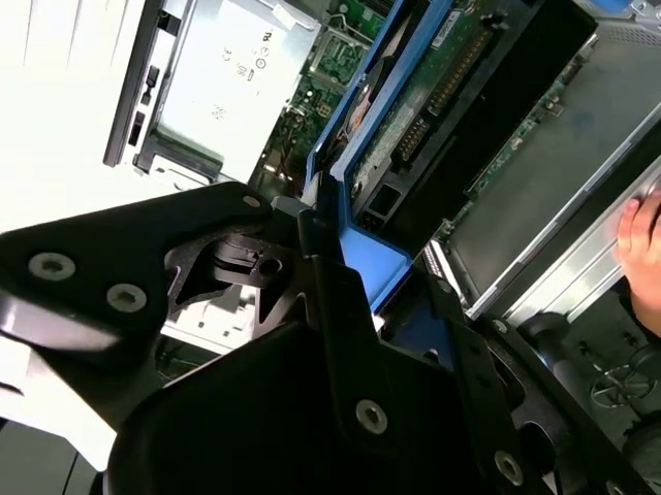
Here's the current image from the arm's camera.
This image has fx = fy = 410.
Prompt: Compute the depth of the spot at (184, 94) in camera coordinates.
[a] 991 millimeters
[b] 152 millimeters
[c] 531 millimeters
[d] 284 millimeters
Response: [d]

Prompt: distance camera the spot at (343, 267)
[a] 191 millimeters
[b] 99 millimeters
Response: [b]

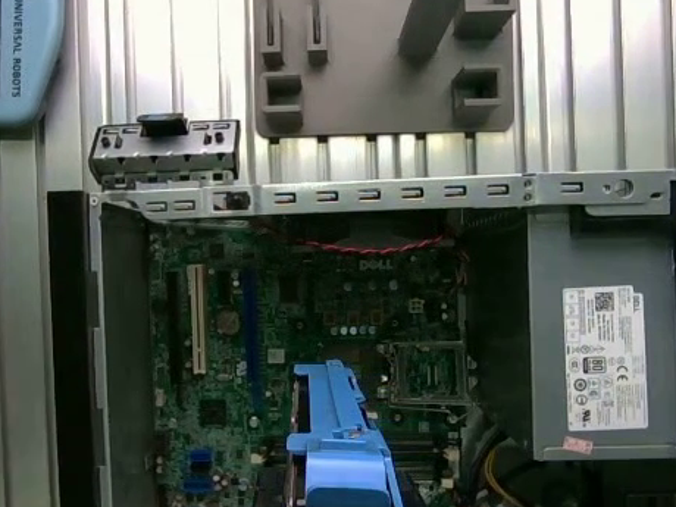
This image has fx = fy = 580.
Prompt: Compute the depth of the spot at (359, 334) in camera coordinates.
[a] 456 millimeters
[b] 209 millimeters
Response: [a]

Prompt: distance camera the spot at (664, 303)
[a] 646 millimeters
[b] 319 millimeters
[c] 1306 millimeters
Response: [b]

